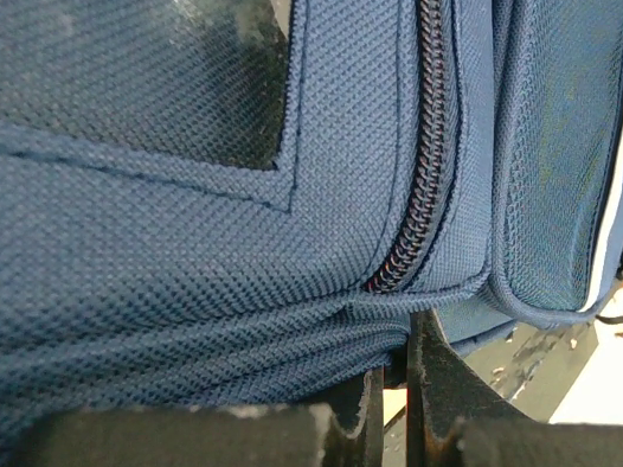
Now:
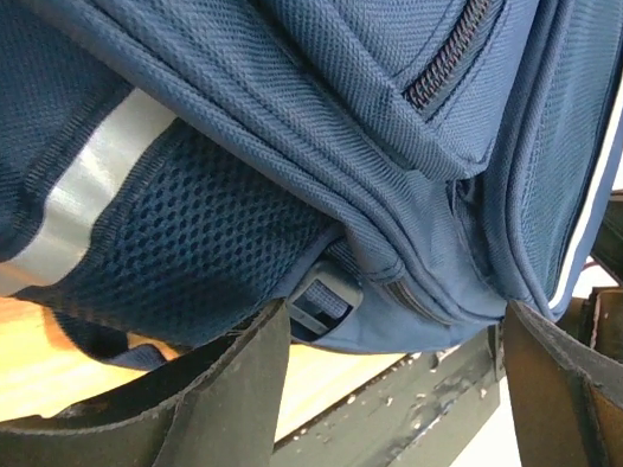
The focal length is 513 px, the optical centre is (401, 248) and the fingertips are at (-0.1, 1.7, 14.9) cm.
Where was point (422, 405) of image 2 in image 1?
[502, 379]
